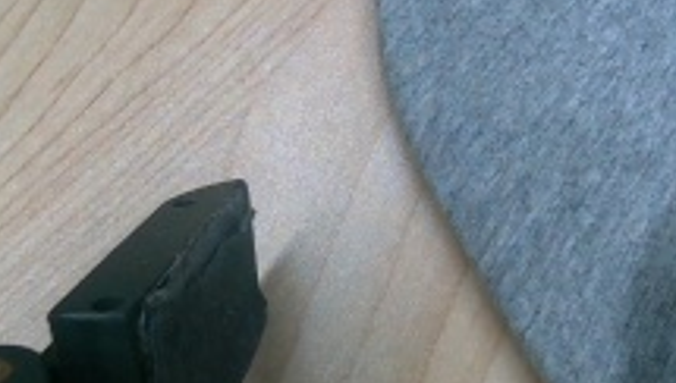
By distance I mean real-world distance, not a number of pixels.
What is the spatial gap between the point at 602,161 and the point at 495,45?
0.029 m

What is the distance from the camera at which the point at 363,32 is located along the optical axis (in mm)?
128

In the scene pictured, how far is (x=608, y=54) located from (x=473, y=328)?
0.189 ft

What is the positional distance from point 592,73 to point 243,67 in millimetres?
63

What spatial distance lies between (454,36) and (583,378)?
6.5 centimetres

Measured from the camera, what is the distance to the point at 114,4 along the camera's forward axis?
0.443ft

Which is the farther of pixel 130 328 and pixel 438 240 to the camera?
pixel 438 240

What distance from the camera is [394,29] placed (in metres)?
0.126

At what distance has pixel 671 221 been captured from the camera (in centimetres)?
10.7

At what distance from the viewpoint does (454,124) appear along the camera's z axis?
11.7cm

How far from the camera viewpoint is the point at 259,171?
0.386 ft

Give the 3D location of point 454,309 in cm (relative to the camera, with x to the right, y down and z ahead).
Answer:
(1.8, 1.8, 10.4)

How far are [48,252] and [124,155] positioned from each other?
20 millimetres

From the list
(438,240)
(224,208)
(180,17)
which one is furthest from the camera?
(180,17)

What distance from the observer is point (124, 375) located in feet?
0.224

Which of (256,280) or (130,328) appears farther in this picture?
(256,280)

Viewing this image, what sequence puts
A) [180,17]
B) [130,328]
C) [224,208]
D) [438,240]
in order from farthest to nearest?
[180,17] > [438,240] > [224,208] > [130,328]

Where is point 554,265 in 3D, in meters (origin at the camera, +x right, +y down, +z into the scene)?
(0.035, 0.012, 0.105)

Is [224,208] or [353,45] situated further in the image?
[353,45]

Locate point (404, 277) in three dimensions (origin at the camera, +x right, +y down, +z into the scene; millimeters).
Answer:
(11, 14, 107)

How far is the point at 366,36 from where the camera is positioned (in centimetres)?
12.8

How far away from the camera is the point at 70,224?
0.383 feet
